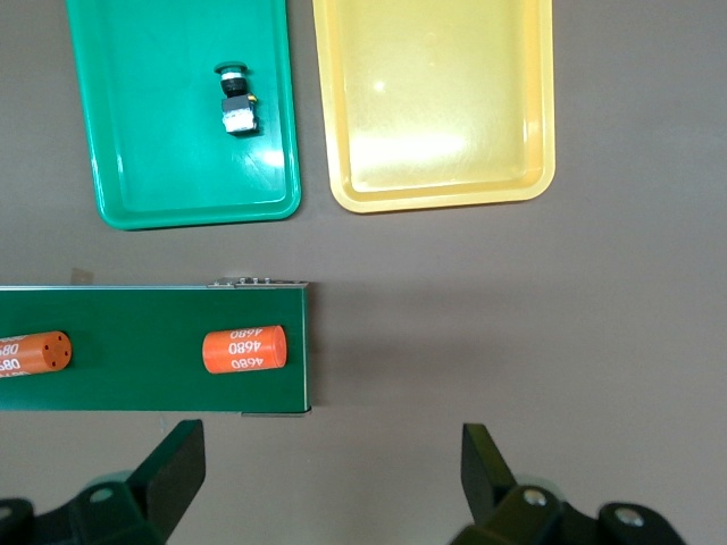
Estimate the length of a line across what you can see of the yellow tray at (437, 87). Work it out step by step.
Real size ≈ 26.5 cm
Edge pixels: (324, 106), (552, 100)
Apparent size = √((552 − 324)² + (106 − 100)²) = 228 px
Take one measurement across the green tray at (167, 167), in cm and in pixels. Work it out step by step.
Real size ≈ 25.3 cm
Edge pixels: (85, 117), (292, 100)
Apparent size = √((292 − 85)² + (117 − 100)²) = 208 px
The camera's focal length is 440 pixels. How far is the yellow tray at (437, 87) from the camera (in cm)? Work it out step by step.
Distance from the camera = focal length × real size / apparent size = 440 × 26.5 / 228 = 51.1 cm
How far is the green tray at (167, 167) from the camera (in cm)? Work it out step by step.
Distance from the camera = focal length × real size / apparent size = 440 × 25.3 / 208 = 53.5 cm
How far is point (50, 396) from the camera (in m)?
0.522
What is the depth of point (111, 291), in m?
0.503
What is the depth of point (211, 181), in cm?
55.1
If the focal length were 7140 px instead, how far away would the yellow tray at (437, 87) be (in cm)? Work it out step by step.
Distance from the camera = focal length × real size / apparent size = 7140 × 26.5 / 228 = 829.9 cm
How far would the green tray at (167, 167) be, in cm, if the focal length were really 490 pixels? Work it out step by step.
Distance from the camera = focal length × real size / apparent size = 490 × 25.3 / 208 = 59.6 cm
